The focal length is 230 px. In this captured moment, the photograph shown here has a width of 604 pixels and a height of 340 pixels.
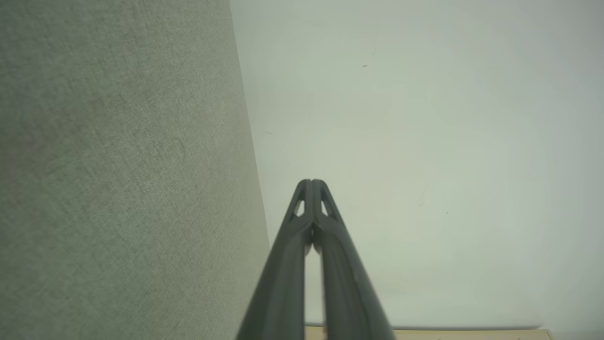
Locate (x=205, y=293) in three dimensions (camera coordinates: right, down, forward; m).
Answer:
(-0.116, 0.137, 0.272)

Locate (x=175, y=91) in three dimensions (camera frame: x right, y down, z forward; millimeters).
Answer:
(-113, -78, 201)

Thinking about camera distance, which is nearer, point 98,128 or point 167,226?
point 98,128

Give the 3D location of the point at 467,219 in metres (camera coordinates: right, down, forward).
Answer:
(0.513, 0.124, 0.707)

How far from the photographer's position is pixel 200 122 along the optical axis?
249 millimetres

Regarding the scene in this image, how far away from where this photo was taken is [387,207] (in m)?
0.712

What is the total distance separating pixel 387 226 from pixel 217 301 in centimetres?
58.0

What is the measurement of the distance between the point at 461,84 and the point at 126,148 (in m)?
0.629

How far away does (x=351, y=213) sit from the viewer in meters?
0.749

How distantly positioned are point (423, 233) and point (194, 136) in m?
0.754

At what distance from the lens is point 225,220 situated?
321mm

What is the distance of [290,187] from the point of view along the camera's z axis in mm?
725

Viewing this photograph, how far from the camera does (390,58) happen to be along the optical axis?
0.517 metres

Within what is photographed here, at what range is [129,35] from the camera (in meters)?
0.150

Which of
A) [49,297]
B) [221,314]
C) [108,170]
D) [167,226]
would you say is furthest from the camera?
[221,314]

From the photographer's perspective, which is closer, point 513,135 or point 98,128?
point 98,128

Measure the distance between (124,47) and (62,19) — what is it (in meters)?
0.039

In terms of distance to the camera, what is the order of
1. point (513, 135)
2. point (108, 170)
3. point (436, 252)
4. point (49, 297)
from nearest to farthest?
point (49, 297), point (108, 170), point (513, 135), point (436, 252)

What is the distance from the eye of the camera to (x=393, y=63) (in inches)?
20.55

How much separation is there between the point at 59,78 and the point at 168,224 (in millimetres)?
128

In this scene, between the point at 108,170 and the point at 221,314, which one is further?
the point at 221,314

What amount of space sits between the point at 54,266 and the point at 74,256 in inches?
0.43

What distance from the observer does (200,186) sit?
0.251 meters
